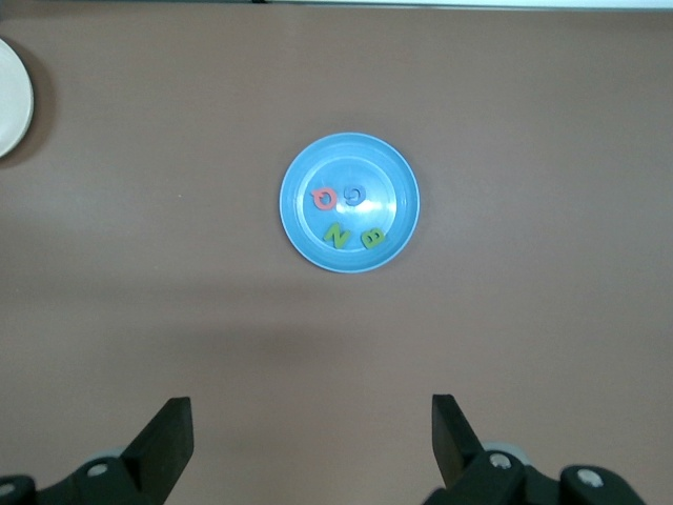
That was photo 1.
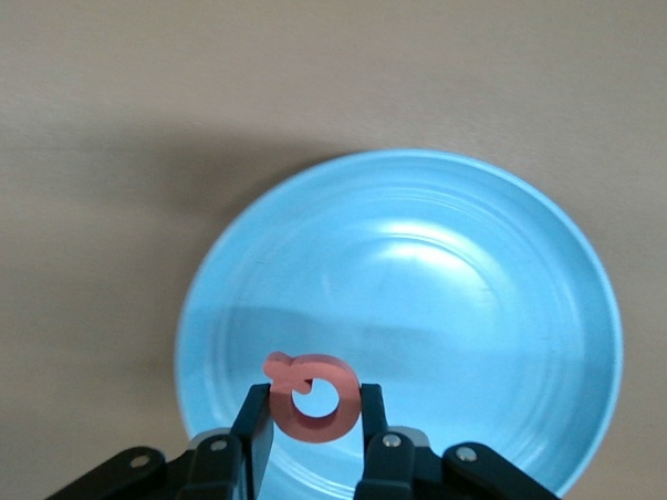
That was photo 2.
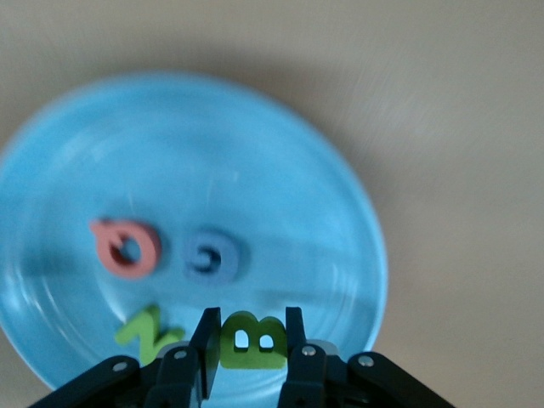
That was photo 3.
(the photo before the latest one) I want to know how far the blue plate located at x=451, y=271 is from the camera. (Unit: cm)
19.8
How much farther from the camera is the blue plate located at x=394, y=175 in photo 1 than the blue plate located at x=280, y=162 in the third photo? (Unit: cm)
43.6
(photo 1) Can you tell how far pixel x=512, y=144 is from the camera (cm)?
59.3
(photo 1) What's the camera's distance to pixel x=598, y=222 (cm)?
59.4
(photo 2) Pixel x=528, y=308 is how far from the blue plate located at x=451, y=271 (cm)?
4.0
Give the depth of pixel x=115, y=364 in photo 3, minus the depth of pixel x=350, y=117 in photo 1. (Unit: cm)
-49.0
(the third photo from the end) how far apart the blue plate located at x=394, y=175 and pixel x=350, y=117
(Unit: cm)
10.9
